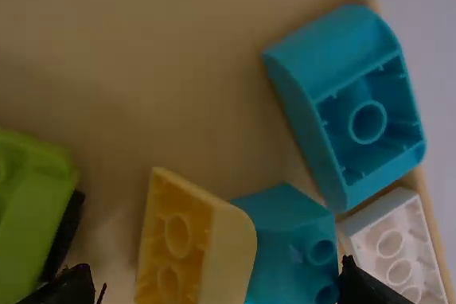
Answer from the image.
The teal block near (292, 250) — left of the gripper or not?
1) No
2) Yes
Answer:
1) No
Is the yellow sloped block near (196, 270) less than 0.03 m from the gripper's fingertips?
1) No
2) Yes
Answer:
2) Yes
